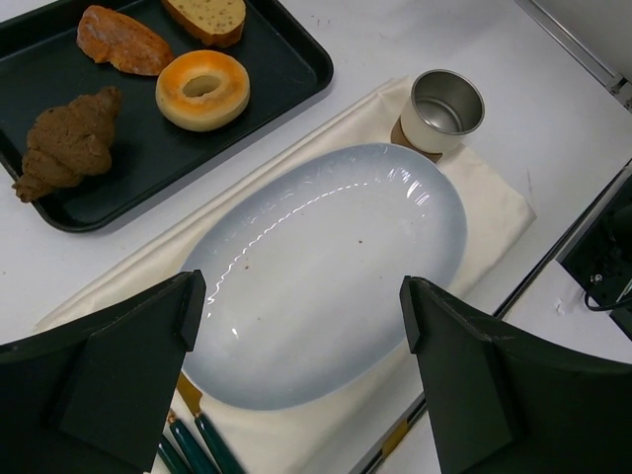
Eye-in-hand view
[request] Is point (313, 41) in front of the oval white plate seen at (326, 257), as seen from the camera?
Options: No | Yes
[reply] No
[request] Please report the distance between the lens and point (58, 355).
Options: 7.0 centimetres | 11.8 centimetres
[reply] 7.0 centimetres
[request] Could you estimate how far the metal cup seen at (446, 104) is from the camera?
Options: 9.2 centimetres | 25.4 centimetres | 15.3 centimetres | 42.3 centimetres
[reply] 42.3 centimetres
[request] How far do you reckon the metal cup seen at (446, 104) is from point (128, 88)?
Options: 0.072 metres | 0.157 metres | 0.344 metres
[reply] 0.344 metres
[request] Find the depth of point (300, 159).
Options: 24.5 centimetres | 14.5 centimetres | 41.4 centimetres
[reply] 41.4 centimetres
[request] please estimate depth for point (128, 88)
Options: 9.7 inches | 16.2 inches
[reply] 16.2 inches
